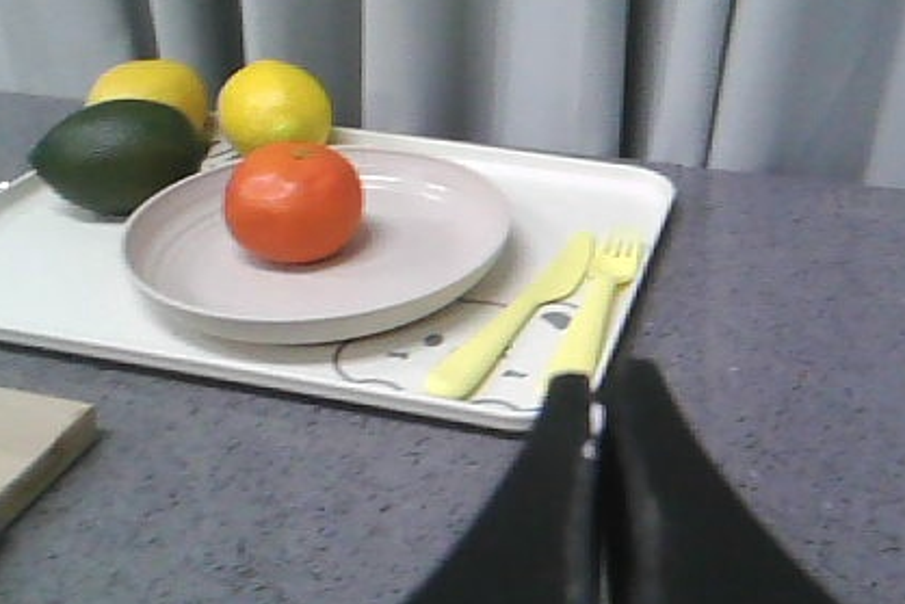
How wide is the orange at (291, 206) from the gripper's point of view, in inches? approx. 2.7 inches
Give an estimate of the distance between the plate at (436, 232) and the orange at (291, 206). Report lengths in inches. approx. 3.9 inches
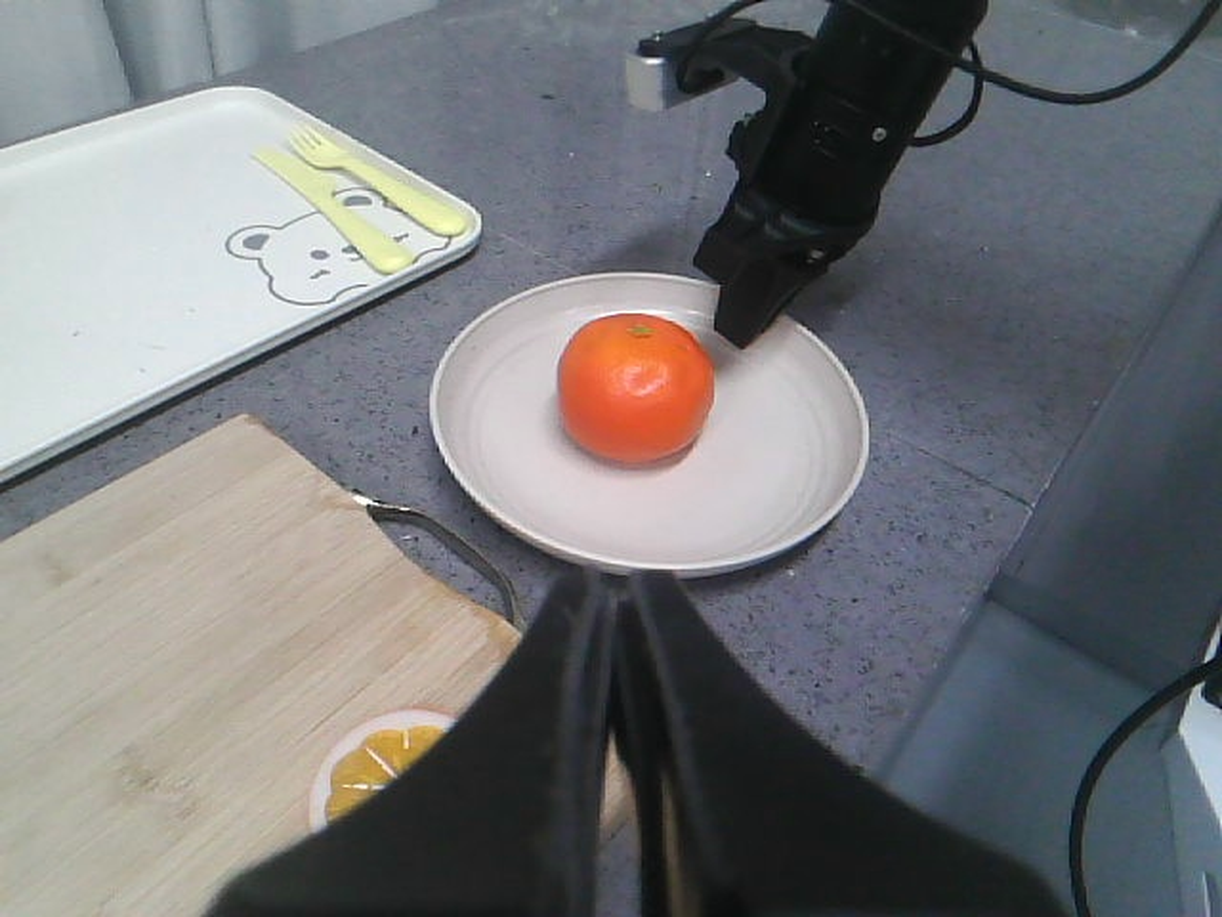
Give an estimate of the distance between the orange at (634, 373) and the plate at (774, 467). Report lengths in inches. approx. 3.3 inches
